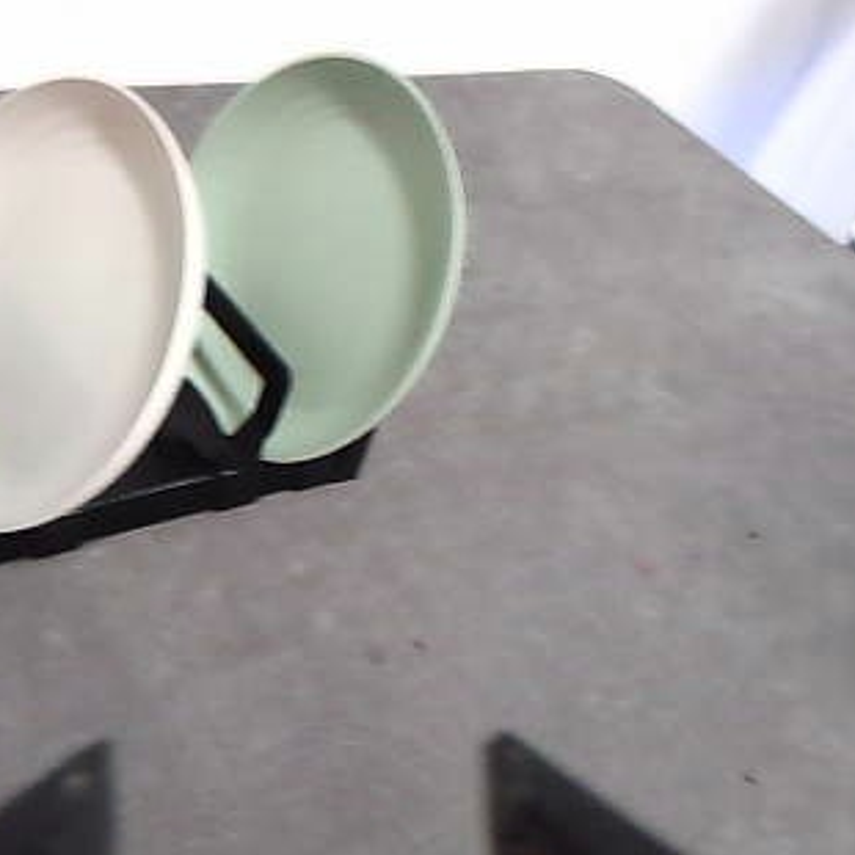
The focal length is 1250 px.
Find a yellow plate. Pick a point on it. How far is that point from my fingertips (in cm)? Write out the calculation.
Where the fingertips would meet: at (300, 778), depth ≈ 13.3 cm
Yellow plate: at (48, 288), depth ≈ 57.0 cm
Forward = object depth − fingertip depth = 57.0 − 13.3 = 43.7 cm
Right of the fingertips ≈ -11.5 cm
Down from the fingertips ≈ -13.5 cm
Distance = √(forward² + right² + down²) = √(43.7² + (-11.5)² + (-13.5)²) = 47.2 cm
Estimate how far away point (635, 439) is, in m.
0.77
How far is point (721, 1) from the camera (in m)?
1.24
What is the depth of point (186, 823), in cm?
49.2
